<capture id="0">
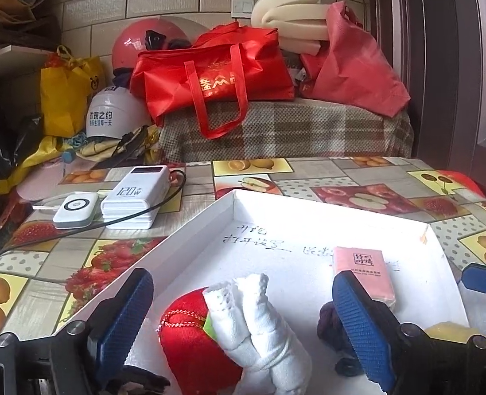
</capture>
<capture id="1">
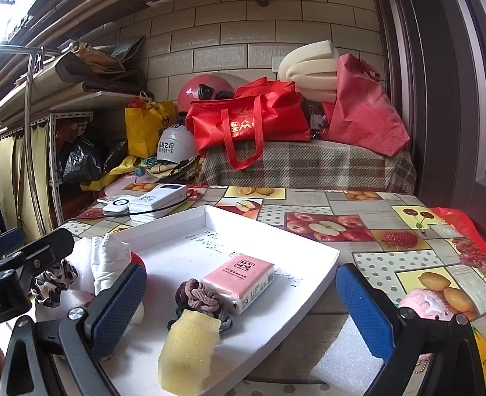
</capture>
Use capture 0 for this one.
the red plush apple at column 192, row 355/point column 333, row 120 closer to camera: The red plush apple at column 192, row 355
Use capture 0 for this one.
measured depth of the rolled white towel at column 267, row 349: 11 cm
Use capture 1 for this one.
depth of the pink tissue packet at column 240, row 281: 22 cm
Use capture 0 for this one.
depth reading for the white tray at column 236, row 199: 33 cm
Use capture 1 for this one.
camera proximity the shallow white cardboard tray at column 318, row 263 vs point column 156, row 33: The shallow white cardboard tray at column 318, row 263
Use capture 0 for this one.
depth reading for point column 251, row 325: 11 cm
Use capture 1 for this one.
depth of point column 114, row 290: 8 cm
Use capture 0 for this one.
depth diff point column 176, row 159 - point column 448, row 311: 53 cm
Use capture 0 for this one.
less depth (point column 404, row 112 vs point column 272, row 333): Point column 272, row 333
